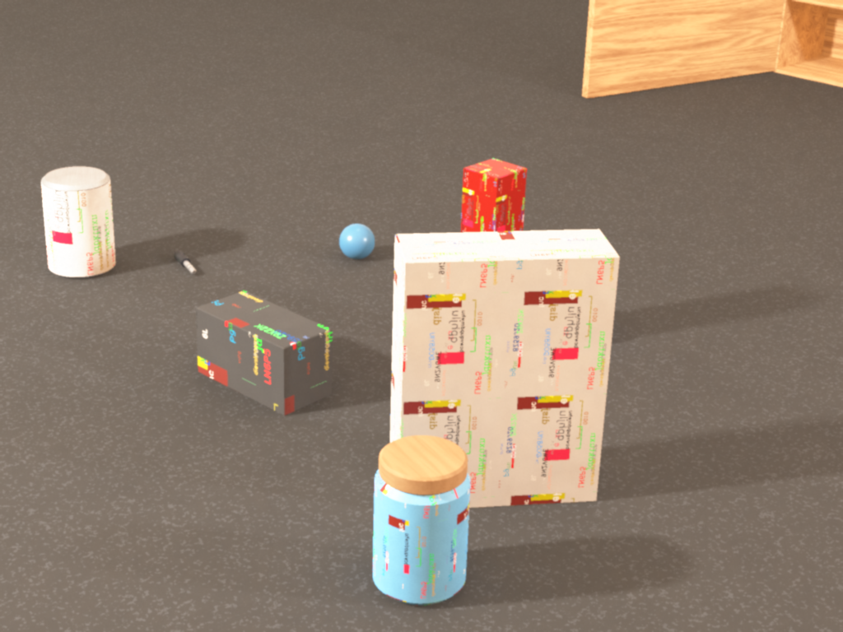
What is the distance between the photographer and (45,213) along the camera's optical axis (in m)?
1.538

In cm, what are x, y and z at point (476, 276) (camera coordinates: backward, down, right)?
(-106.2, -3.0, 4.2)

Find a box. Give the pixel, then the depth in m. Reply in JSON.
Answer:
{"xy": [264, 351], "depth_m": 1.274}

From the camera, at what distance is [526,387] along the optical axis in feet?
3.637

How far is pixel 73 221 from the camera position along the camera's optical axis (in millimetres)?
1525

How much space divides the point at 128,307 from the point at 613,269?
622 millimetres

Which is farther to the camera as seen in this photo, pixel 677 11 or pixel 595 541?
pixel 677 11

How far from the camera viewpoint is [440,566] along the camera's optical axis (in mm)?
1008

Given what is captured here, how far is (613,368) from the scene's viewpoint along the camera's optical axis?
1.394m

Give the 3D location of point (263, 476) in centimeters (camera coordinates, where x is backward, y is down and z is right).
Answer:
(-118.4, 13.6, -13.4)

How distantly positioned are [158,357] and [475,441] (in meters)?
0.406

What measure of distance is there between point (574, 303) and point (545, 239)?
0.189ft

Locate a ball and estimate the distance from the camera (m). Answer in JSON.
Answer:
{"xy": [356, 241], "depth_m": 1.611}

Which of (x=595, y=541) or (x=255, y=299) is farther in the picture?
(x=255, y=299)

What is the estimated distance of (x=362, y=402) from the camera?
1311 millimetres

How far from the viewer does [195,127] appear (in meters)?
2.097

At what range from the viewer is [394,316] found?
1.121 metres

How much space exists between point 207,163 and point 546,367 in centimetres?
96.2
